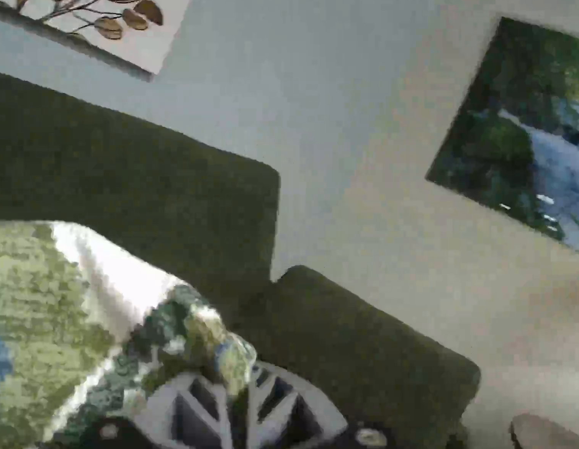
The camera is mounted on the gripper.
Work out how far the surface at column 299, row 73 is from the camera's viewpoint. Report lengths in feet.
Roughly 4.4 feet
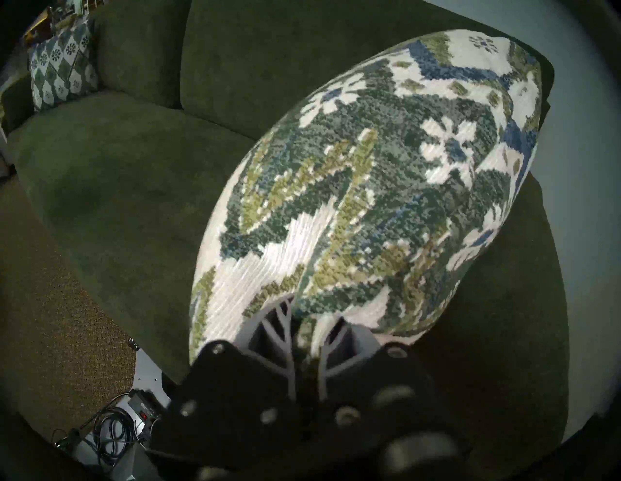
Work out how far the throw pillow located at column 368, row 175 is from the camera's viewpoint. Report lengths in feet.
Roughly 0.3 feet
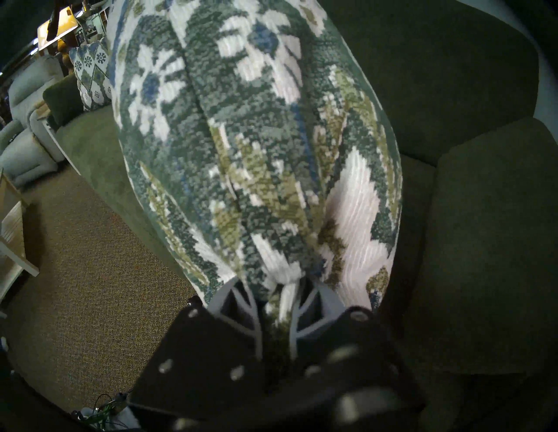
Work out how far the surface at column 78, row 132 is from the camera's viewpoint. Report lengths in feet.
Roughly 2.8 feet
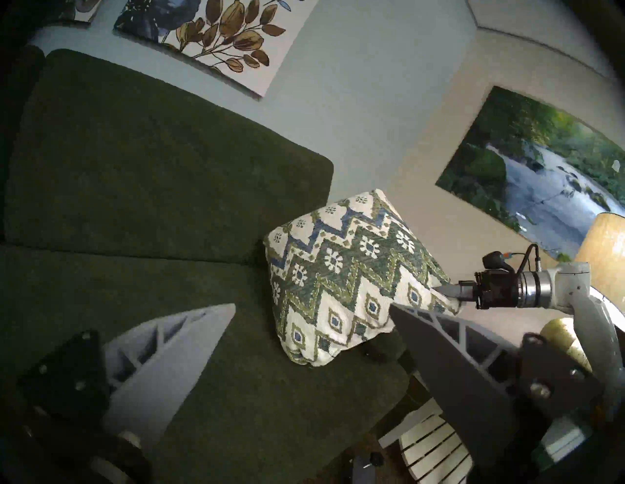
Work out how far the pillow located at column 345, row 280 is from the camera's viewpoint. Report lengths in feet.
Roughly 1.6 feet
